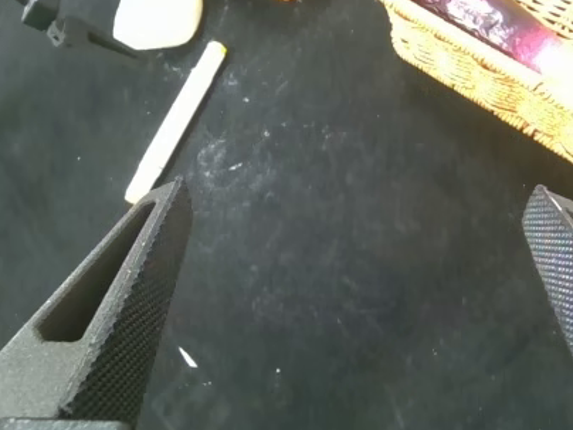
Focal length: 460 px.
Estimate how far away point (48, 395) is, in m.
0.070
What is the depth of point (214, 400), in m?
0.326
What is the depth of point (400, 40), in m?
0.322
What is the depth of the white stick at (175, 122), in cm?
39.4
